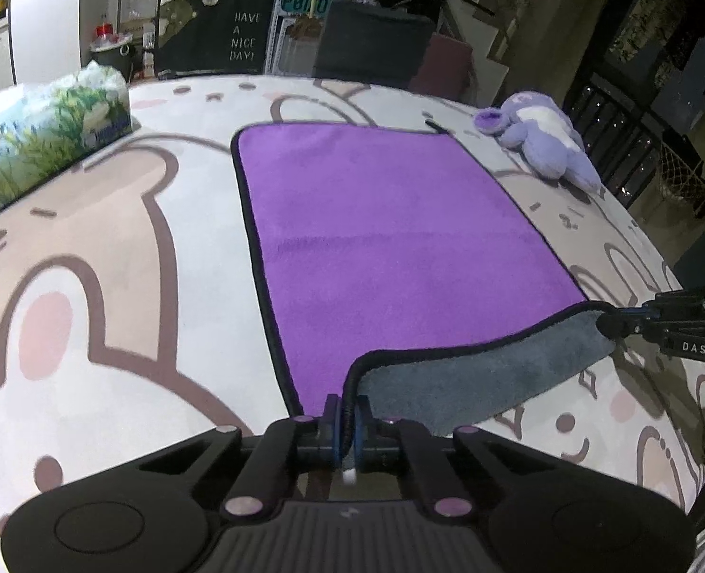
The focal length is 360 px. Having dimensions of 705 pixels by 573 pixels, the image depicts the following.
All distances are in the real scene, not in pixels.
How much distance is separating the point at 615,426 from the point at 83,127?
21.12 inches

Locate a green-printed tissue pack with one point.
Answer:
[51,136]

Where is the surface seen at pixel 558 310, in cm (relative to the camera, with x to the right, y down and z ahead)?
(18.1, 1.8, 27.4)

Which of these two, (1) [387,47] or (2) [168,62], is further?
(2) [168,62]

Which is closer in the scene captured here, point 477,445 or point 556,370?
point 477,445

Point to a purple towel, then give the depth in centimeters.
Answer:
(388, 230), 27.3 centimeters

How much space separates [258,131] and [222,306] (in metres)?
0.21

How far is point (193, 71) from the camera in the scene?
5.146 feet

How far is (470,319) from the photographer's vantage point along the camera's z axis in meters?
0.24

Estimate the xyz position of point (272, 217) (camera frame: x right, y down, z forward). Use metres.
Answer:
(-0.058, -0.051, 0.250)

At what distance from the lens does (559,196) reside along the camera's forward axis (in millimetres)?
449

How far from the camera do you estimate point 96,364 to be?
0.15m

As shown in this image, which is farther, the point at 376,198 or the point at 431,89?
the point at 431,89

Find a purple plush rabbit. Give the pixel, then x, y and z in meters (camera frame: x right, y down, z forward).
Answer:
(540, 136), at (0.281, -0.234, 0.448)

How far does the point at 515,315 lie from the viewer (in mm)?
256

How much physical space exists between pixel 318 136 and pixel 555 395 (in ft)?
1.06

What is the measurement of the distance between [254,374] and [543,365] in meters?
0.19

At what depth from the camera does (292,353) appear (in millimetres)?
186

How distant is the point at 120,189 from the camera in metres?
0.24

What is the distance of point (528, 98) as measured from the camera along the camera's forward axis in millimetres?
501
